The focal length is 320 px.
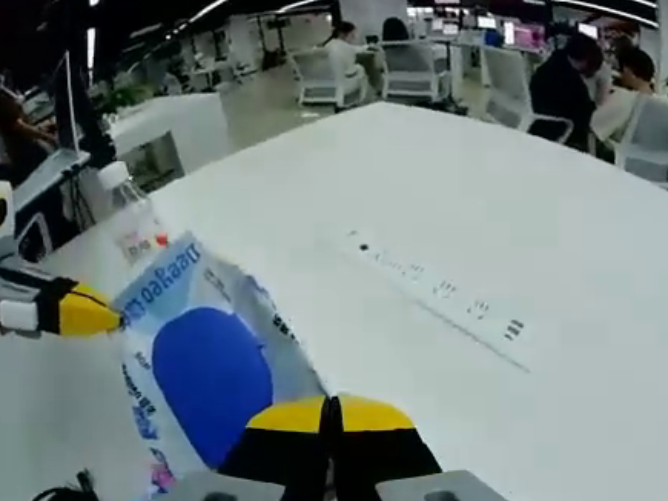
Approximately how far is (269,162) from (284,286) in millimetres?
389

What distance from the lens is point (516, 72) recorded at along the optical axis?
1.384m

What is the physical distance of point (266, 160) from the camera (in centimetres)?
67.0

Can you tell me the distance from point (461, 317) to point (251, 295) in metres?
0.206

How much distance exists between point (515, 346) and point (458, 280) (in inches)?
3.92

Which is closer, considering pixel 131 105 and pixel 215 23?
pixel 131 105

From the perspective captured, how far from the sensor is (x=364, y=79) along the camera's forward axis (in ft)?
8.891

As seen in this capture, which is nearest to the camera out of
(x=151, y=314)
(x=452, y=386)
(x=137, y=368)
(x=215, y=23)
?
(x=137, y=368)

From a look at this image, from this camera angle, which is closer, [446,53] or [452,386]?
[452,386]

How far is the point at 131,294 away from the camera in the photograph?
206 millimetres

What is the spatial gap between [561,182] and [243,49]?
545.5 centimetres

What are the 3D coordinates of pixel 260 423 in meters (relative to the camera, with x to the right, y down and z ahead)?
(-0.021, 0.049, 0.082)

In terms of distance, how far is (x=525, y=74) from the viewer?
1325 mm

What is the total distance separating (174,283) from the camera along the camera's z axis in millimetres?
210

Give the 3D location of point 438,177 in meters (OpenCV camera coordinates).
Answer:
(0.176, -0.123, 0.517)

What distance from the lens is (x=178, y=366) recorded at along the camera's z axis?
0.564ft

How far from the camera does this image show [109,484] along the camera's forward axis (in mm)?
175

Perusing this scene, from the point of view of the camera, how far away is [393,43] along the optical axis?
2187 mm

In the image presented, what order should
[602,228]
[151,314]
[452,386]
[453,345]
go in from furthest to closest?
[602,228], [453,345], [452,386], [151,314]

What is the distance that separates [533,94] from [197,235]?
1858 mm

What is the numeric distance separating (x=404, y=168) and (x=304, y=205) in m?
0.197

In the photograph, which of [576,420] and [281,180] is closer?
[576,420]

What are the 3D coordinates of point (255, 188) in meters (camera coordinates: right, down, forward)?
(-0.141, -0.113, 0.568)
